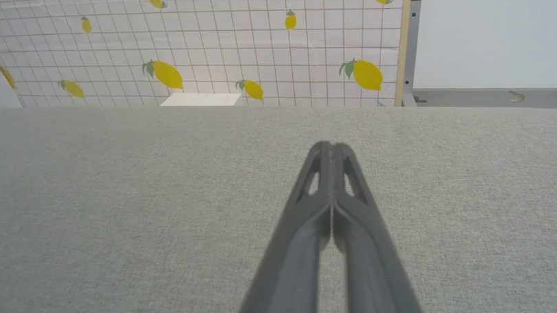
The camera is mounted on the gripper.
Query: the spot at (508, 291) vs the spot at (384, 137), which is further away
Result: spot at (384, 137)
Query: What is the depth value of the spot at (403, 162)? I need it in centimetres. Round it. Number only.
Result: 32
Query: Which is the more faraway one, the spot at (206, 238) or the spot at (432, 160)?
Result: spot at (432, 160)
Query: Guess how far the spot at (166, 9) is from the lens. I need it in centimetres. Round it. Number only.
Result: 92
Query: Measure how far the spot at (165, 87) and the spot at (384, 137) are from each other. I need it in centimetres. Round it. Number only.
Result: 86
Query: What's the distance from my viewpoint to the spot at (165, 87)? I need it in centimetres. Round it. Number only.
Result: 107
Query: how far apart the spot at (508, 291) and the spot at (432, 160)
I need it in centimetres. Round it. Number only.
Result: 14
